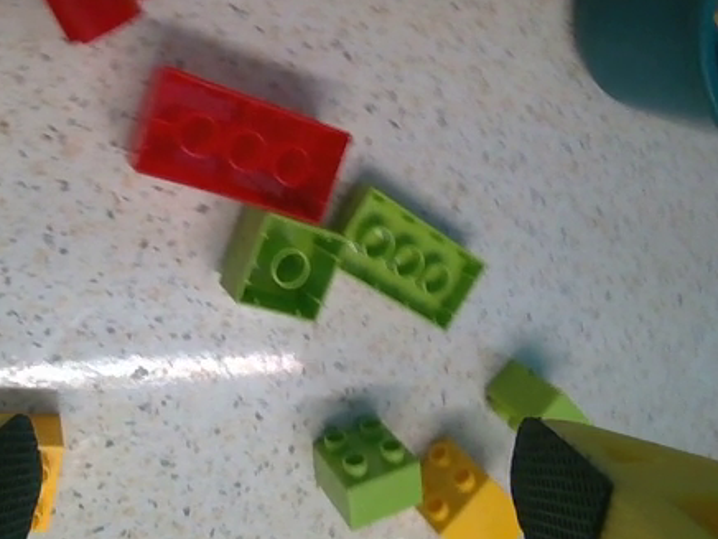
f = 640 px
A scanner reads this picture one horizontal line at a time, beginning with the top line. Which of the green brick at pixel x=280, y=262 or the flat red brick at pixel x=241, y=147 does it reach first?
the flat red brick

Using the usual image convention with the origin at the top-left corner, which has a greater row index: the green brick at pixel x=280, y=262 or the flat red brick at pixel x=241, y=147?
the green brick

